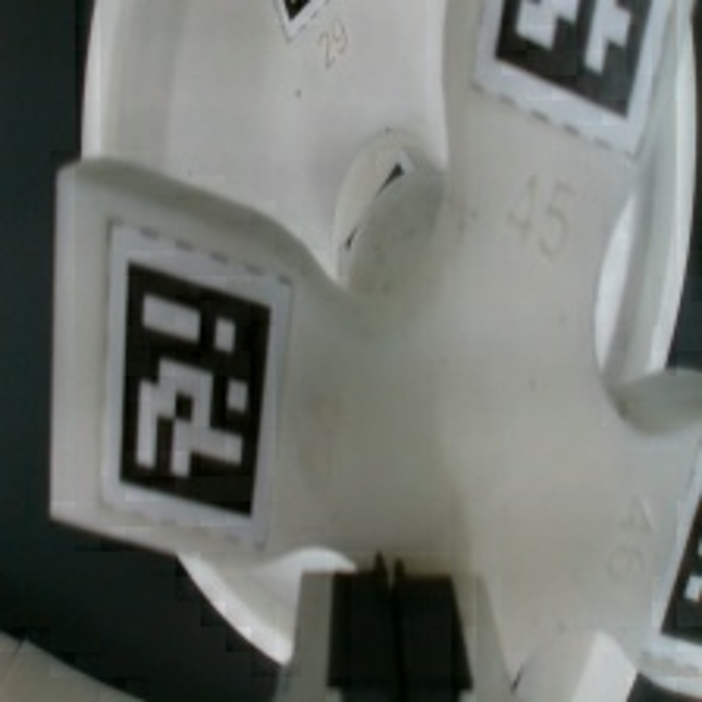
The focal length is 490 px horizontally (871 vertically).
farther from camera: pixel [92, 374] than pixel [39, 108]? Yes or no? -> no
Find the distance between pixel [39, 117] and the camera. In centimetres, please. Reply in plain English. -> Close to 16.7 cm.
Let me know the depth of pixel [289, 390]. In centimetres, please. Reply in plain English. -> Looks like 7.8 cm.
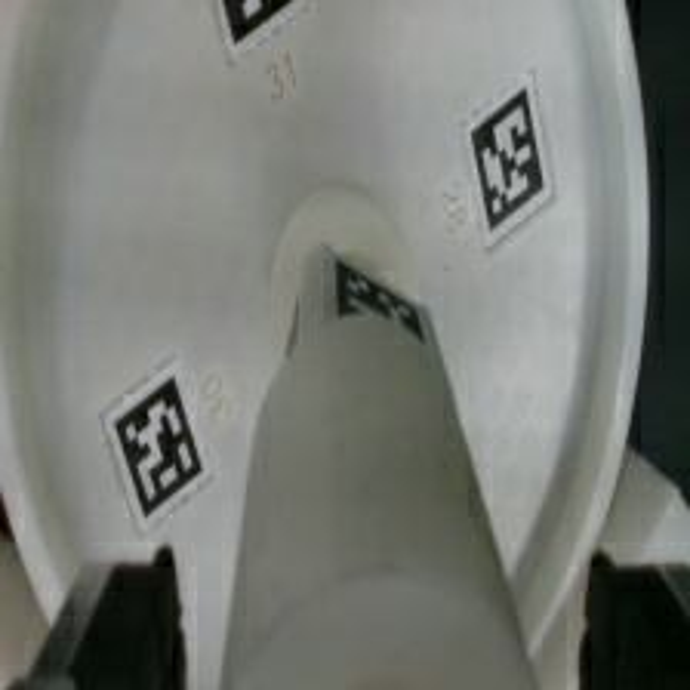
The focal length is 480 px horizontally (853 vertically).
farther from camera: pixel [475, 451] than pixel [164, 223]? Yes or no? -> yes
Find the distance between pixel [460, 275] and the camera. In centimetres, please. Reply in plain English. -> Close to 16.3 cm.
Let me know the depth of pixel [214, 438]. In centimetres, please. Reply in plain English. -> Looks like 15.6 cm.
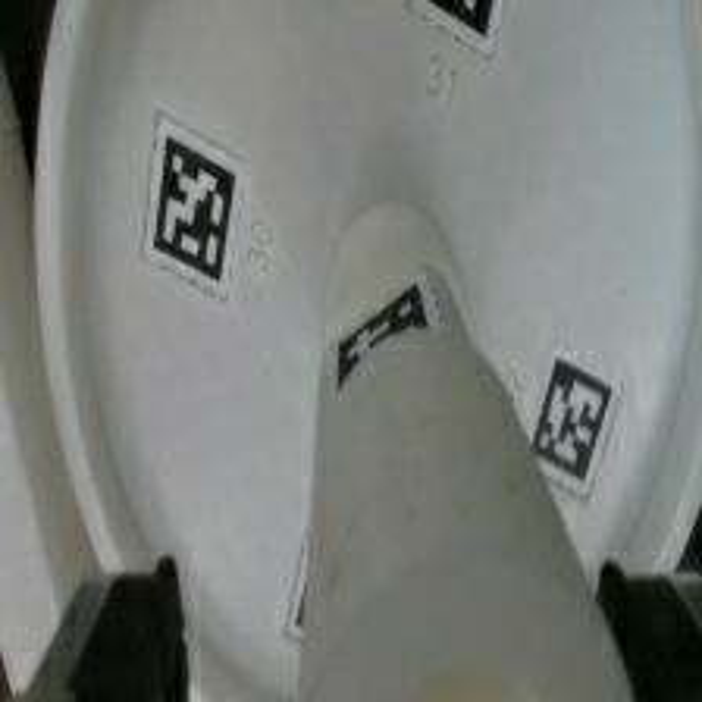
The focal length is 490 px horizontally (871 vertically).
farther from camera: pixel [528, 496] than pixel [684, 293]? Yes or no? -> no
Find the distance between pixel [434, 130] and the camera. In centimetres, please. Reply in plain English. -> Close to 14.0 cm.
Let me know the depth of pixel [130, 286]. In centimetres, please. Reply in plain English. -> Looks like 14.5 cm.
